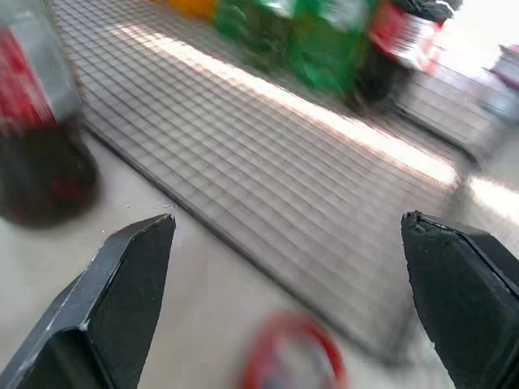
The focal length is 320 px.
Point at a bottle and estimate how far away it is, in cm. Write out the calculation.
Pixel: (327, 40)
Edge pixels: (292, 34), (363, 49)
Apparent size = sqrt((363 - 292)^2 + (49 - 34)^2) = 73 px
Actual size: about 7.3 cm
Distance = focal length * actual size / apparent size = 320 * 7.3 / 73 = 32.0 cm
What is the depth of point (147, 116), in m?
0.27
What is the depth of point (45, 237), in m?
0.18
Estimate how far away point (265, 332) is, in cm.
16.7
